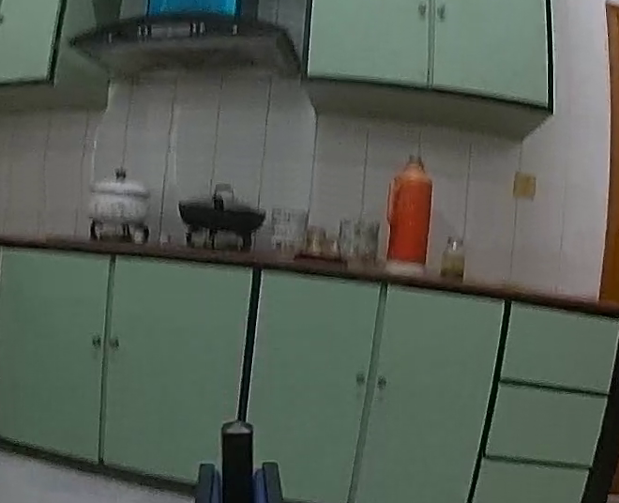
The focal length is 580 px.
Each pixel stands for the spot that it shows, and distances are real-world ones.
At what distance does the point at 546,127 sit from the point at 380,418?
1288mm

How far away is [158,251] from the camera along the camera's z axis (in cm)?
170.5

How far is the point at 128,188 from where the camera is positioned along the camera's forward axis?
1.946 metres

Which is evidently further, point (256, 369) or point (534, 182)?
point (534, 182)

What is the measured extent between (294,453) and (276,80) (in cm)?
139.1

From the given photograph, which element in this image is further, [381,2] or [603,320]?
[381,2]

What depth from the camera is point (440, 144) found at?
2.124m

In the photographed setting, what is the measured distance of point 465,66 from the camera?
5.516 feet

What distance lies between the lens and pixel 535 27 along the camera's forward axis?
165.1 centimetres

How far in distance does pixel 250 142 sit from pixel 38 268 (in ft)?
3.055

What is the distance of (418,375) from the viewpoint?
160.1 cm

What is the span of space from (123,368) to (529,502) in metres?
1.342

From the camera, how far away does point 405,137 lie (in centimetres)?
213.9

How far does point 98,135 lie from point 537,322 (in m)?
1.832

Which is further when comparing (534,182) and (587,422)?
(534,182)

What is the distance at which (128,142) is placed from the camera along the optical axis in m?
2.267

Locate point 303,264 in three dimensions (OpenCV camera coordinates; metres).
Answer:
(-0.017, 0.036, 1.657)

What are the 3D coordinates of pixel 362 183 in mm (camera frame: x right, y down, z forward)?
(201, -256, 2155)

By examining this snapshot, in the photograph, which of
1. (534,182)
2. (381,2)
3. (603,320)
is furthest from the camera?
(534,182)

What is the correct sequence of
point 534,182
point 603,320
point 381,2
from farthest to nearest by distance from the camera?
point 534,182
point 381,2
point 603,320

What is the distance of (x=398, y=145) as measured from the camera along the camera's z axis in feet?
7.028

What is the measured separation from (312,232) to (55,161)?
124.6cm

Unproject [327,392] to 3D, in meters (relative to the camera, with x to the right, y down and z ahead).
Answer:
(0.057, 0.405, 1.634)
